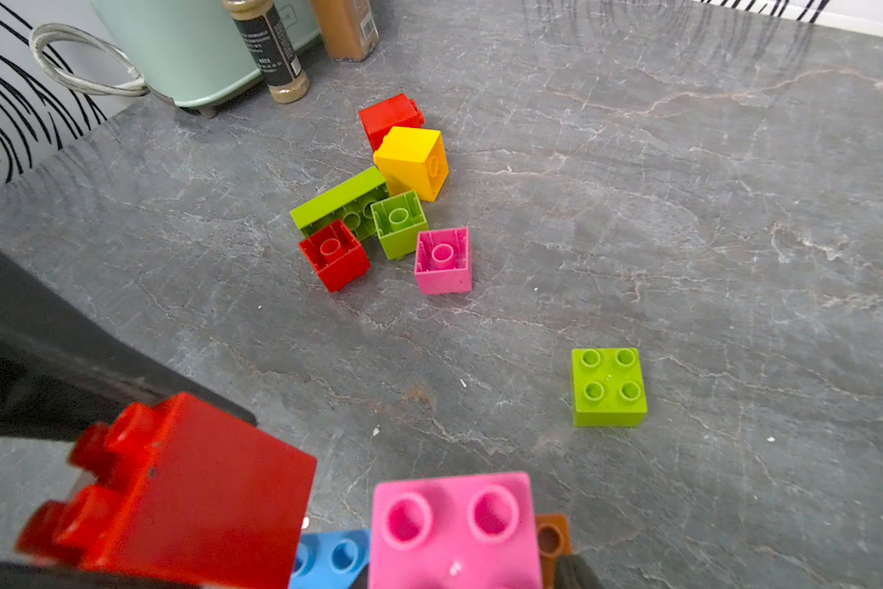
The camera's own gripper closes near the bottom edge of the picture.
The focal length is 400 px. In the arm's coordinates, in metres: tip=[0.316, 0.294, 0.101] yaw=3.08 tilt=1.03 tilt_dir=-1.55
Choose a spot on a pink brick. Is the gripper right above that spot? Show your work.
Pink brick: pixel (455, 586)
Spot straight below the gripper: (475, 577)
Offset right in the picture ≈ -0.001 m
Offset up in the picture ≈ -0.004 m
Picture right, in the arm's axes = (cos(yaw), sin(yaw)) = (cos(3.08), sin(3.08)) = (-0.998, 0.062)
Picture up, in the arm's axes = (-sin(yaw), cos(yaw)) = (-0.062, -0.998)
Move = offset right · picture right + offset up · picture up = -0.001 · (-0.998, 0.062) + (-0.004) · (-0.062, -0.998) = (0.001, 0.004) m
New position = tip + move = (0.316, 0.294) + (0.001, 0.004) = (0.317, 0.298) m
Distance to move = √(0.001² + 0.004²) = 0.004 m
Lined up (within 0.02 m)? 0.004 < 0.02, so yes
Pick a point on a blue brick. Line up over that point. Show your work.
Blue brick: pixel (333, 555)
Spot straight below the gripper: (475, 577)
Offset right in the picture ≈ -0.048 m
Offset up in the picture ≈ 0.007 m
Picture right, in the arm's axes = (cos(yaw), sin(yaw)) = (cos(3.08), sin(3.08)) = (-0.998, 0.062)
Picture up, in the arm's axes = (-sin(yaw), cos(yaw)) = (-0.062, -0.998)
Move = offset right · picture right + offset up · picture up = -0.048 · (-0.998, 0.062) + 0.007 · (-0.062, -0.998) = (0.047, -0.010) m
New position = tip + move = (0.316, 0.294) + (0.047, -0.010) = (0.363, 0.284) m
Distance to move = √(0.047² + (-0.010)²) = 0.048 m
Lined up already (within 0.02 m)? 0.048 ≥ 0.02, so no
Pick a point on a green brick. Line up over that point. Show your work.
Green brick: pixel (604, 369)
Spot straight below the gripper: (475, 577)
Offset right in the picture ≈ 0.054 m
Offset up in the picture ≈ 0.088 m
Picture right, in the arm's axes = (cos(yaw), sin(yaw)) = (cos(3.08), sin(3.08)) = (-0.998, 0.062)
Picture up, in the arm's axes = (-sin(yaw), cos(yaw)) = (-0.062, -0.998)
Move = offset right · picture right + offset up · picture up = 0.054 · (-0.998, 0.062) + 0.088 · (-0.062, -0.998) = (-0.059, -0.084) m
New position = tip + move = (0.316, 0.294) + (-0.059, -0.084) = (0.257, 0.210) m
Distance to move = √((-0.059)² + (-0.084)²) = 0.103 m
Lined up already (within 0.02 m)? 0.103 ≥ 0.02, so no
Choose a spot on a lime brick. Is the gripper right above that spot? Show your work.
Lime brick: pixel (400, 219)
Spot straight below the gripper: (475, 577)
Offset right in the picture ≈ -0.062 m
Offset up in the picture ≈ 0.202 m
Picture right, in the arm's axes = (cos(yaw), sin(yaw)) = (cos(3.08), sin(3.08)) = (-0.998, 0.062)
Picture up, in the arm's axes = (-sin(yaw), cos(yaw)) = (-0.062, -0.998)
Move = offset right · picture right + offset up · picture up = -0.062 · (-0.998, 0.062) + 0.202 · (-0.062, -0.998) = (0.049, -0.205) m
New position = tip + move = (0.316, 0.294) + (0.049, -0.205) = (0.365, 0.089) m
Distance to move = √(0.049² + (-0.205)²) = 0.211 m
Lined up (within 0.02 m)? 0.211 ≥ 0.02, so no
